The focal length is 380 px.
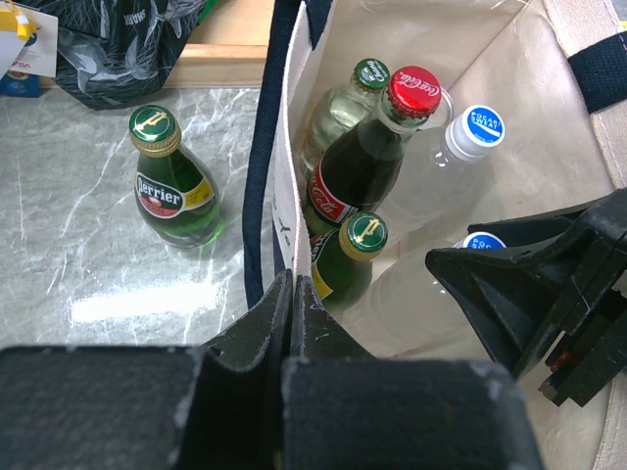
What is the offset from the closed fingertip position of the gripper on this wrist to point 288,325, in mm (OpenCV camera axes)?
(0, 5, -49)

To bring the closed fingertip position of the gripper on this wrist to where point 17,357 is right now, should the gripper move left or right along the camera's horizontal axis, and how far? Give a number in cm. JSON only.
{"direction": "left", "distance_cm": 2.0}

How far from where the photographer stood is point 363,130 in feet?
0.738

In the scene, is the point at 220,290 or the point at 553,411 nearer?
the point at 553,411

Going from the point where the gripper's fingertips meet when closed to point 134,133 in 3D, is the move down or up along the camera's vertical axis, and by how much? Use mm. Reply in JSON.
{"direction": "up", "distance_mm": 77}

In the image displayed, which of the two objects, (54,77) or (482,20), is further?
(54,77)

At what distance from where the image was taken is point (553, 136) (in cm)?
24.3

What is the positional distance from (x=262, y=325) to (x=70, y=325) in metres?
0.337

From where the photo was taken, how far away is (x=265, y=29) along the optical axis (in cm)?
47.1

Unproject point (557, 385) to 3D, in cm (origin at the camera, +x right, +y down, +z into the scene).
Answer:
(10.4, 6.3, 16.0)

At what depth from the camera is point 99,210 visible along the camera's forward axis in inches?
15.01

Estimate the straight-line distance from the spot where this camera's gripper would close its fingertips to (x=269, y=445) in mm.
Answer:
83

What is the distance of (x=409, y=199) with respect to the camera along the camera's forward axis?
29.8 centimetres

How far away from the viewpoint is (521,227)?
0.205 metres

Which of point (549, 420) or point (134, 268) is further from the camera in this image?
point (134, 268)

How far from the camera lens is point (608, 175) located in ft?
0.705

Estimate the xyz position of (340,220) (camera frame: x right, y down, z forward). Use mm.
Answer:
(22, -13, 298)

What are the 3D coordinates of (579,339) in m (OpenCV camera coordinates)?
(0.109, 0.041, 0.154)

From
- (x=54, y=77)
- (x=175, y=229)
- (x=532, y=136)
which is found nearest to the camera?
(x=532, y=136)

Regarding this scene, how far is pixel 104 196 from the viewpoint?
1.265 feet

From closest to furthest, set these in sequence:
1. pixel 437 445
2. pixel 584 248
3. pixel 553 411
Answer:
pixel 437 445 → pixel 584 248 → pixel 553 411

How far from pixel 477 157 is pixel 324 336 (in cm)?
20.3

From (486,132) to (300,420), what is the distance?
0.245 metres

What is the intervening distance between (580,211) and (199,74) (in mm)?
384

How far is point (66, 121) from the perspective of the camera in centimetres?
39.9

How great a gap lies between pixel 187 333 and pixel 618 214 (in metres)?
0.344

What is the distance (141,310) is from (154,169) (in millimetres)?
171
